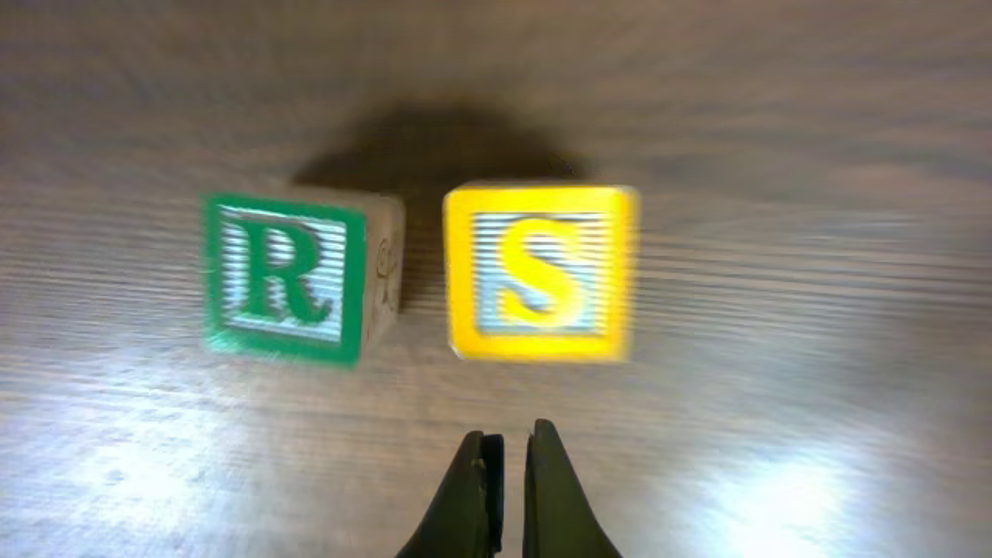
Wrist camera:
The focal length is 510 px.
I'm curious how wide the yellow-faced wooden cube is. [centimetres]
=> The yellow-faced wooden cube: about 3.1 cm.
